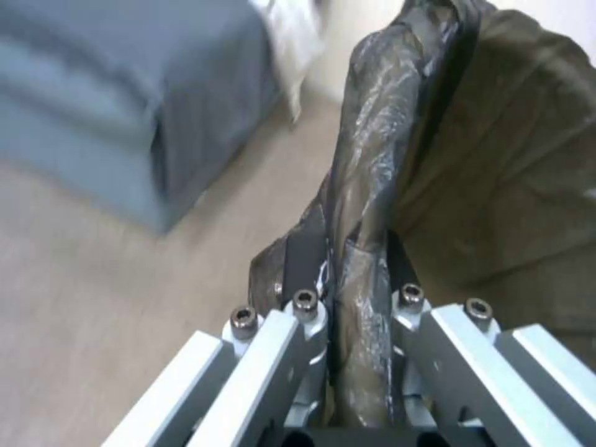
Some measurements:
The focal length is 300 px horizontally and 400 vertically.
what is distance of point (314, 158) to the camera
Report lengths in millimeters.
836
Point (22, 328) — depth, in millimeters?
432
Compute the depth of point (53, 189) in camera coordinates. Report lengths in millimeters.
598
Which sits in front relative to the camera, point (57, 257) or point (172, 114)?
point (172, 114)
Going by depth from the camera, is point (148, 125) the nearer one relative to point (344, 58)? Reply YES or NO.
YES
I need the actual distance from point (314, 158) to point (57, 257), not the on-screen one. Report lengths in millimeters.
584
